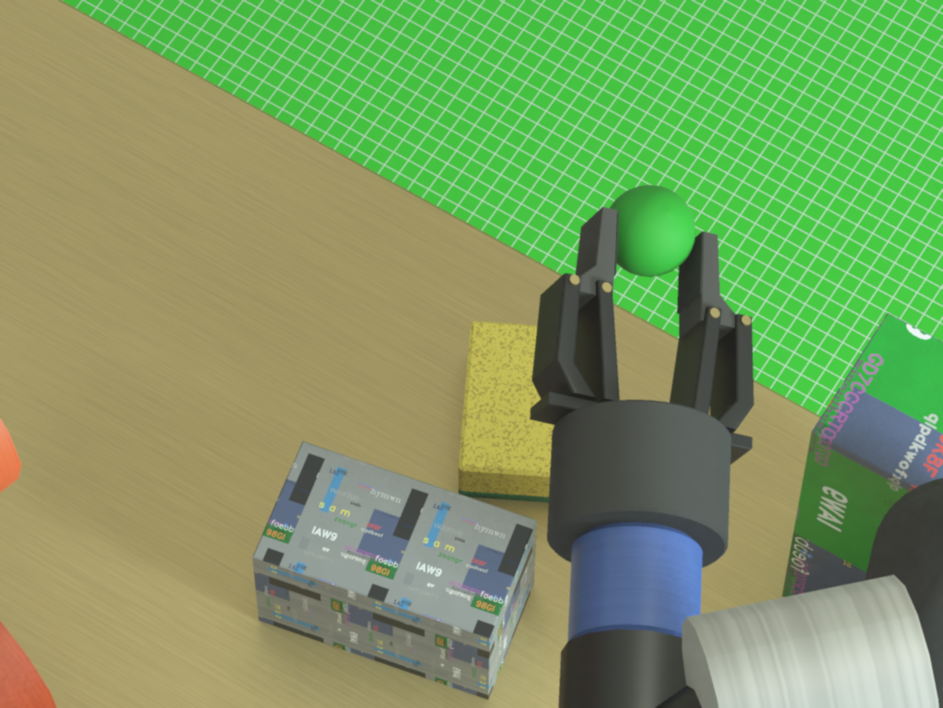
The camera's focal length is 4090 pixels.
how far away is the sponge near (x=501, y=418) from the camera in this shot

6.9ft

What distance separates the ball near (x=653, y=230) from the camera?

5.7ft

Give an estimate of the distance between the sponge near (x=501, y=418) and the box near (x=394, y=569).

0.4ft

